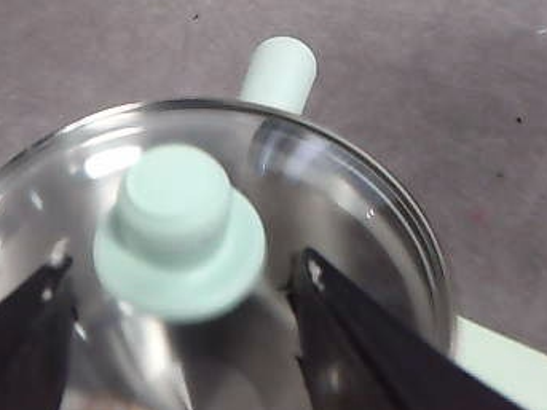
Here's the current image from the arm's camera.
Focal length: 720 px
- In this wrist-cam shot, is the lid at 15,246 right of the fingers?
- Nope.
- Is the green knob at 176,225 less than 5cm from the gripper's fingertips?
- Nope.
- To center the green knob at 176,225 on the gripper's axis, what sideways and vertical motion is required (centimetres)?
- 0.3cm to the left, 2.5cm down.
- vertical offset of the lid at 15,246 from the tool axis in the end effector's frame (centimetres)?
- 6.4cm down.
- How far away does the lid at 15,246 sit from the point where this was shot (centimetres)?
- 25.1cm.
